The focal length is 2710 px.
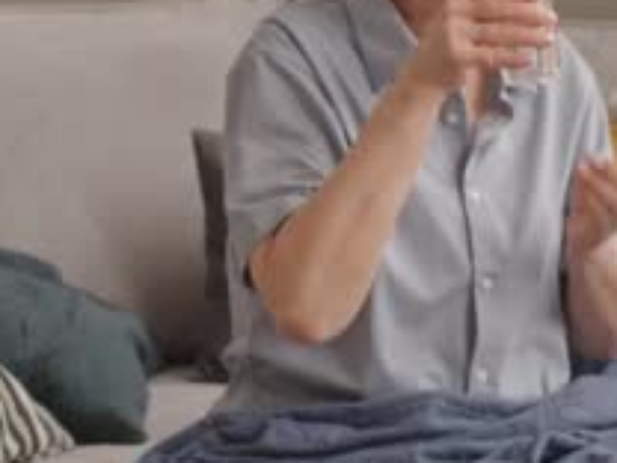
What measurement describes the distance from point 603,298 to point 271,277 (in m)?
0.37

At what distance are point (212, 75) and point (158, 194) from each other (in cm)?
20

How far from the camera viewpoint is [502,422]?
255 centimetres

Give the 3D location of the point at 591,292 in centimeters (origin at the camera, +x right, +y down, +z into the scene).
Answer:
(28, 6, 264)

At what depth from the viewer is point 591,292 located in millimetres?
2640

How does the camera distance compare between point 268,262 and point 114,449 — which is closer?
point 268,262

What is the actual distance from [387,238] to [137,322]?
976 millimetres

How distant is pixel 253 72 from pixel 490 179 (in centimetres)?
25

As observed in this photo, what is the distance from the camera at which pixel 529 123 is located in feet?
8.74

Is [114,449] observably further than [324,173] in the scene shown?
Yes

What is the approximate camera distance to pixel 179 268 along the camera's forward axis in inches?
140

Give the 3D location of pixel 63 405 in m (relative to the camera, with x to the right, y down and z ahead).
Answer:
(-0.28, 0.20, 3.16)

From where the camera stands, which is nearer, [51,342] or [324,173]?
[324,173]

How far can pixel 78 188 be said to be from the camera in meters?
3.54

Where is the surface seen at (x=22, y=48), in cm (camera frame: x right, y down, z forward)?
(-38, -24, 360)

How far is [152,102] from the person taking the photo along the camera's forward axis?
3.61 meters

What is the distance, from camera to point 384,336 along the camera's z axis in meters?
2.58

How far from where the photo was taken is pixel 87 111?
11.8ft

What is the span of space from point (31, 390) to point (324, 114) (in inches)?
29.1

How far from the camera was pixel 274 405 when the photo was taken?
2.64 metres

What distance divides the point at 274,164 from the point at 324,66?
0.12 meters
